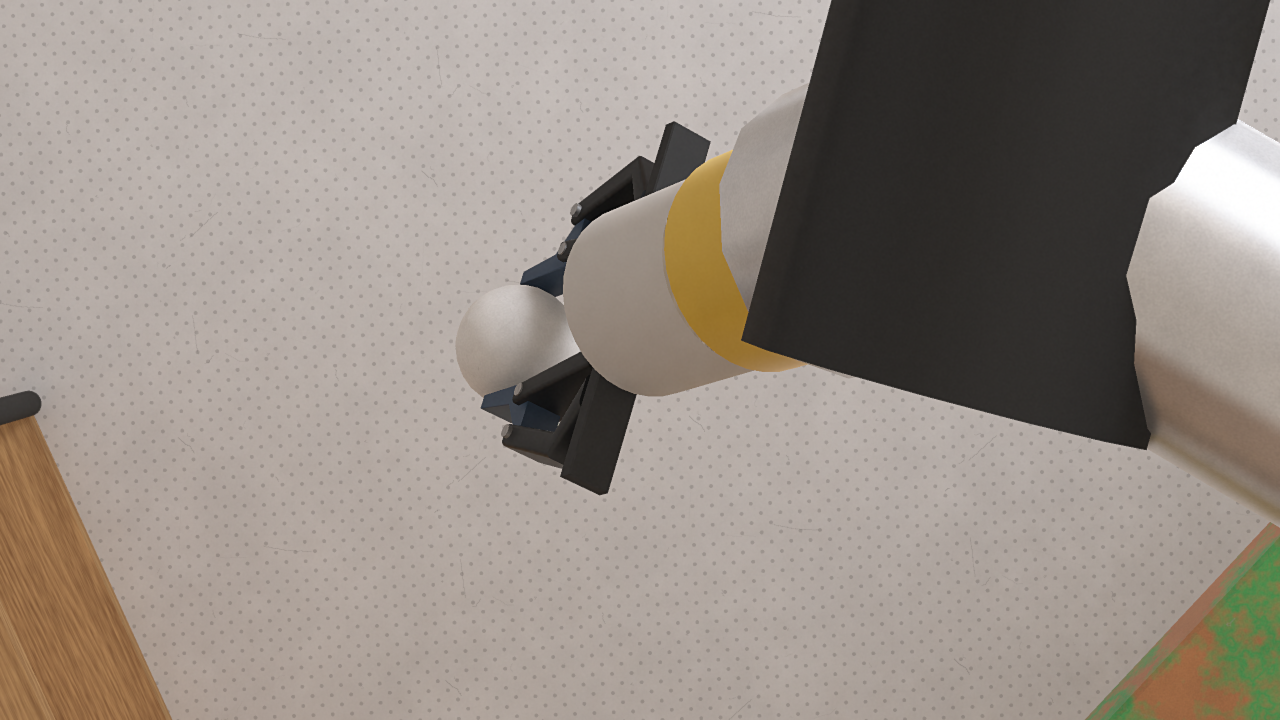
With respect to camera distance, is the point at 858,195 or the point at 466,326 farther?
the point at 466,326

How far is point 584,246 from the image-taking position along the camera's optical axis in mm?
755

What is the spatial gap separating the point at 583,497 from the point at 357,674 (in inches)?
8.16

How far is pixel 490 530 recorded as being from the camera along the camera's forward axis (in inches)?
69.12

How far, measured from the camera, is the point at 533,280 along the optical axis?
0.842 metres

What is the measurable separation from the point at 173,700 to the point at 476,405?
306mm

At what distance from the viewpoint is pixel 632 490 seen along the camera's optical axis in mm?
1754

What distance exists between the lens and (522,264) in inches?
68.73

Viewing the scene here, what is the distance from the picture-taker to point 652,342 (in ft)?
2.391

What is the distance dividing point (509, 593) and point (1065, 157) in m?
1.215

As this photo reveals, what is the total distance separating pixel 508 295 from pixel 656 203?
11.7cm

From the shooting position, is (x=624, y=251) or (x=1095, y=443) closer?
(x=624, y=251)

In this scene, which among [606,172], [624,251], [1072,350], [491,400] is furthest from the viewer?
[606,172]

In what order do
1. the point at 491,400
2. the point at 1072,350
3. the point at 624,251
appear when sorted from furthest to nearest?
the point at 491,400 > the point at 624,251 > the point at 1072,350

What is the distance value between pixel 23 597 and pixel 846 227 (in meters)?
1.264

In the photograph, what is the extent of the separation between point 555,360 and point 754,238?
187mm

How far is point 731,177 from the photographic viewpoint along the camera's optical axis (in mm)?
665

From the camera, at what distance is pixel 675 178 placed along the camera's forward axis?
79.2 cm

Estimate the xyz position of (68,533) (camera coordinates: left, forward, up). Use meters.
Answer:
(0.407, 1.741, -0.124)

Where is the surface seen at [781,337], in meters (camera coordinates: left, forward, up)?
(-0.035, 0.606, 0.006)

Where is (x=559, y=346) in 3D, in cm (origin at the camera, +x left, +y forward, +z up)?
(2.7, 82.8, 0.5)

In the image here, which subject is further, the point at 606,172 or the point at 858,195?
the point at 606,172

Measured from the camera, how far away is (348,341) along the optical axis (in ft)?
5.738
